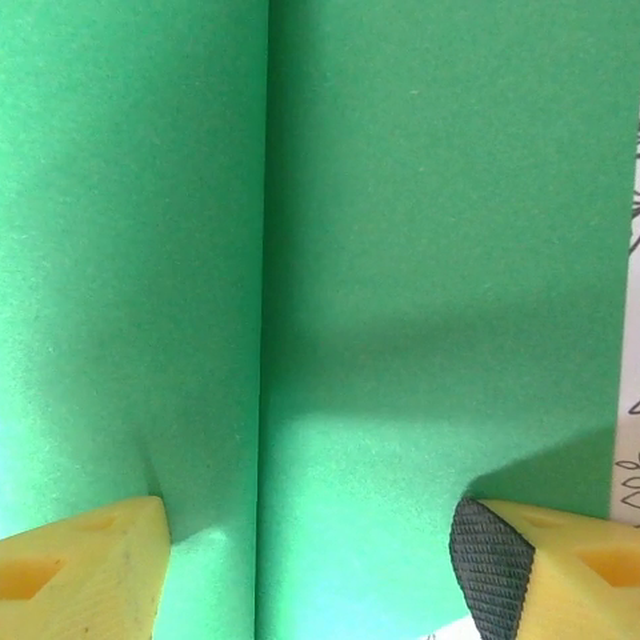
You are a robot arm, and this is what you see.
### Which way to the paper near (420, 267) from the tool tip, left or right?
Right.

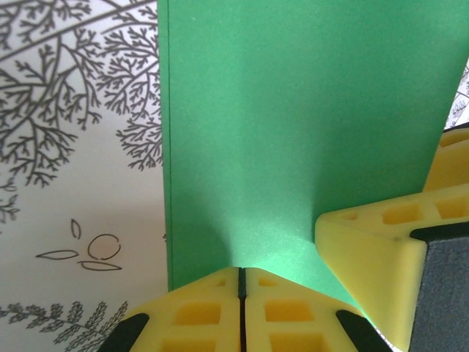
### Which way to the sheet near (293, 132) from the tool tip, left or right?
Right.

